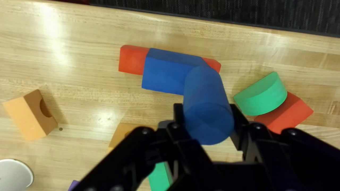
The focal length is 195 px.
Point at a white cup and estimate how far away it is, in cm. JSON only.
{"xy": [14, 175], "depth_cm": 37.1}
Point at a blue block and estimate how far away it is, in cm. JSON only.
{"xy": [167, 71], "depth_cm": 21.3}
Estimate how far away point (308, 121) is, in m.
0.361
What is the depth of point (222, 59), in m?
0.321
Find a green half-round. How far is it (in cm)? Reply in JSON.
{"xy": [261, 96], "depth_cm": 30.0}
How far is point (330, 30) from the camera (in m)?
1.256
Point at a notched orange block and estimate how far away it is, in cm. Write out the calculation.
Pixel: (30, 114)
Edges: (20, 96), (42, 137)
Apparent size = sqrt((42 - 20)**2 + (137 - 96)**2) = 47 px
True size ~ 7.6 cm
Depth = focal length * true size / apparent size = 195 * 7.6 / 47 = 31.5 cm
